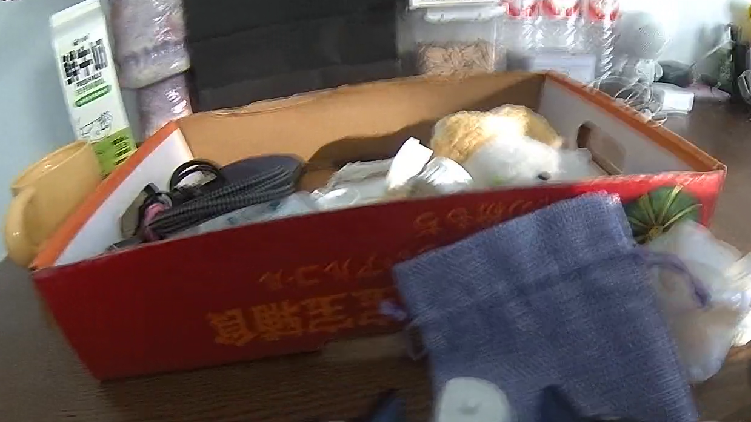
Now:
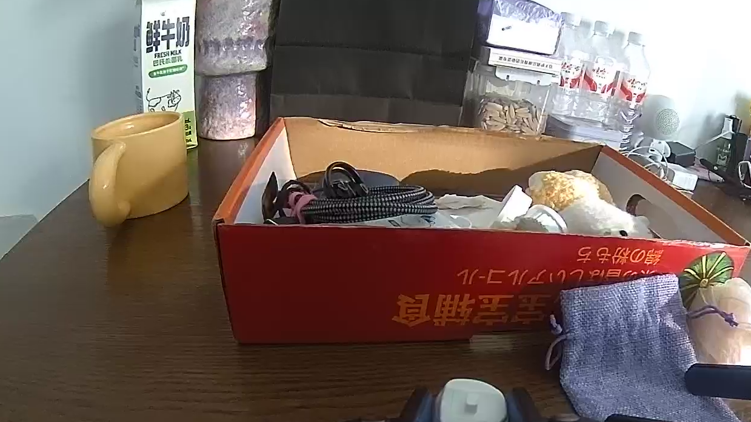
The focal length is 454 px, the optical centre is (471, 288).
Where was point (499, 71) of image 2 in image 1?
[430, 12]
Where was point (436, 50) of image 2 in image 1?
[357, 6]
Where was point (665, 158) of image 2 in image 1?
[657, 79]
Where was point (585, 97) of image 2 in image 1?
[550, 24]
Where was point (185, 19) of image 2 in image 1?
[98, 42]
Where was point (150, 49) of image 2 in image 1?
[71, 80]
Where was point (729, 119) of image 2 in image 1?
[727, 28]
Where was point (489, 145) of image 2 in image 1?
[401, 97]
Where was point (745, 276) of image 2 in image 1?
[747, 209]
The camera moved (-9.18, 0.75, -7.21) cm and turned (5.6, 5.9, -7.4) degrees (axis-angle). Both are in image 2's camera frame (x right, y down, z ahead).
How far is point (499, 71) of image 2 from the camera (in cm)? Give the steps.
Same point in image 1: (430, 12)
Lens distortion: too large to triangulate
Depth by eye: about 53.8 cm
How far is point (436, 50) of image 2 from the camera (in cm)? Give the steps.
Same point in image 1: (357, 6)
Lens distortion: too large to triangulate
Depth by eye: about 52.5 cm
